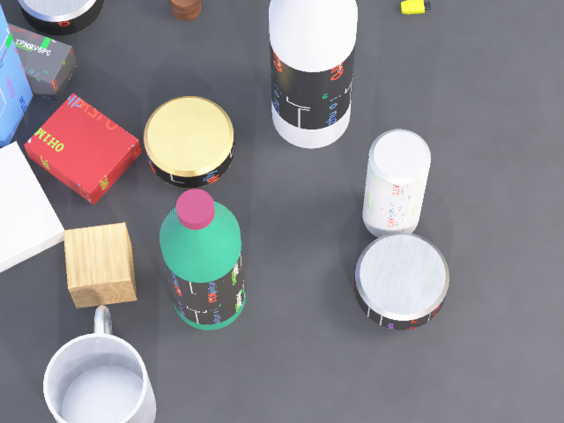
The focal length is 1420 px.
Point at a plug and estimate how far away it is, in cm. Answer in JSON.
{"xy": [414, 6], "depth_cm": 141.8}
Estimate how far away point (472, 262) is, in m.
1.317
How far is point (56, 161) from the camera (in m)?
1.331
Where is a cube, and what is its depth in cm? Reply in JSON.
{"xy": [100, 265], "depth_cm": 125.9}
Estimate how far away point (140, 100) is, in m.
1.388
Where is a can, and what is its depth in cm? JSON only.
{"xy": [401, 281], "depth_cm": 127.3}
